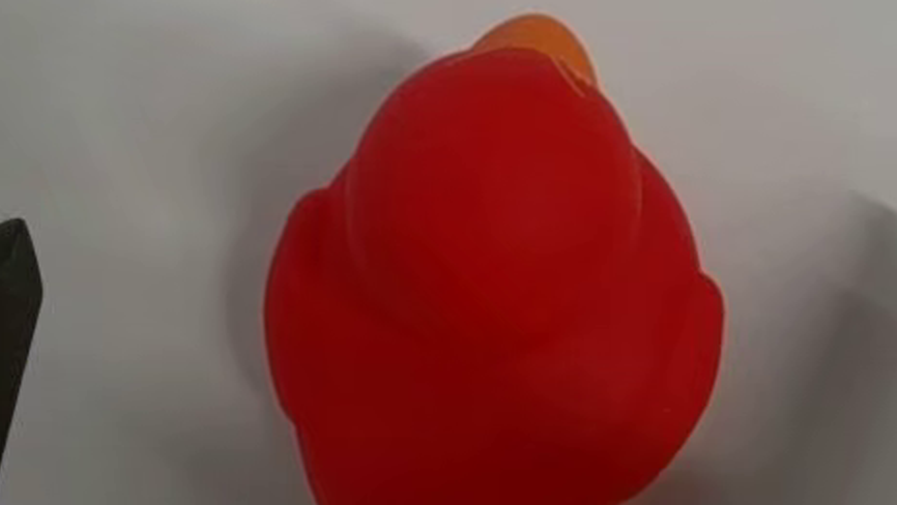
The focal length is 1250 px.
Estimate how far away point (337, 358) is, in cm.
12.0
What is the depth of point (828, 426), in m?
0.137
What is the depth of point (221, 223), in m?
0.152
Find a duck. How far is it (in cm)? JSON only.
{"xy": [493, 329], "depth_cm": 11.1}
